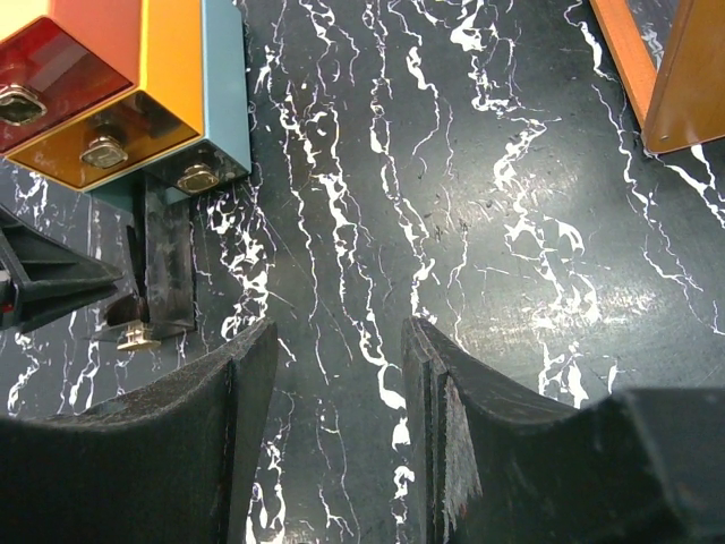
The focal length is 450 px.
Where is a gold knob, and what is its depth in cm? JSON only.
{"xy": [104, 153], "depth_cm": 38.1}
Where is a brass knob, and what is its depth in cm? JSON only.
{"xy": [20, 108], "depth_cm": 33.2}
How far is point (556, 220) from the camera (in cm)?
33.9
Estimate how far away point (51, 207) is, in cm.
59.7
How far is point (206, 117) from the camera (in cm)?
40.2
